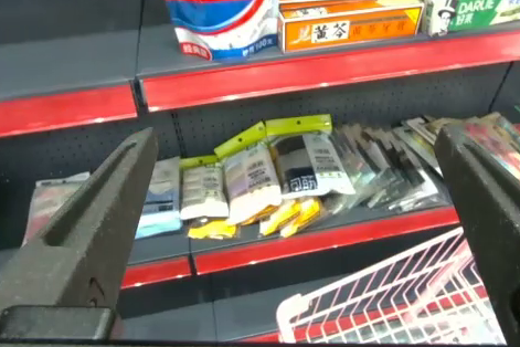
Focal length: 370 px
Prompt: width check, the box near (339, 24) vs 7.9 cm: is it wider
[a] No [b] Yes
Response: a

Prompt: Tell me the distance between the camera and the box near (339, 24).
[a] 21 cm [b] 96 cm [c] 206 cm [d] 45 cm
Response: d

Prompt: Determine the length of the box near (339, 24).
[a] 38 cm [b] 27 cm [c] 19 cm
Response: c

